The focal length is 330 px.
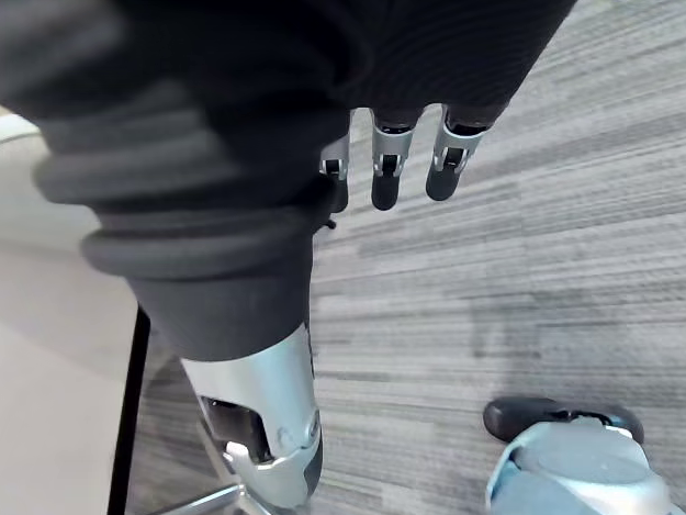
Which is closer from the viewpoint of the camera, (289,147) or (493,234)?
(289,147)

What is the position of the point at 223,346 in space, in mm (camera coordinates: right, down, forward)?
(-22, 17, 61)

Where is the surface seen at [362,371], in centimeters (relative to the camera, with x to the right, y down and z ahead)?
(4.0, 22.5, 64.8)

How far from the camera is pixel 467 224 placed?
615 millimetres

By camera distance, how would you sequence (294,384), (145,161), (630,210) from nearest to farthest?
(145,161) → (294,384) → (630,210)

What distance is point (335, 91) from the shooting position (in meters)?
0.05

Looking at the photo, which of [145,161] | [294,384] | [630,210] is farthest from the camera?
[630,210]

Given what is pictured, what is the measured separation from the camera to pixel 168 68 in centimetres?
3.9

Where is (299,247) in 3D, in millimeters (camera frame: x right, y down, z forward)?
(-8, -2, 61)

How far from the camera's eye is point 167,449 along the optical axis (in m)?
0.86

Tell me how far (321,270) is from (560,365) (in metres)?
0.48

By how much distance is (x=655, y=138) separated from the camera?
50.9cm

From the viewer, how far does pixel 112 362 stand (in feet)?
3.32

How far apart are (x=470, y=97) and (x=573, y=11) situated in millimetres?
788

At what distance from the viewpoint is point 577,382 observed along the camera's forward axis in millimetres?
480

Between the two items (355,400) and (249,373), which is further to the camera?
(355,400)

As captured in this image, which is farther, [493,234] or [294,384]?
[493,234]

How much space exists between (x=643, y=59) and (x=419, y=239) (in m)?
0.45

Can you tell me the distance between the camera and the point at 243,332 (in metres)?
0.06

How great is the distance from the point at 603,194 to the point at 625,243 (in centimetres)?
8.2

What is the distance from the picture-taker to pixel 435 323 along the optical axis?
0.60m

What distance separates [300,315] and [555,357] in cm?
56.1

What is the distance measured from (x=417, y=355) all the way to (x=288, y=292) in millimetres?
584
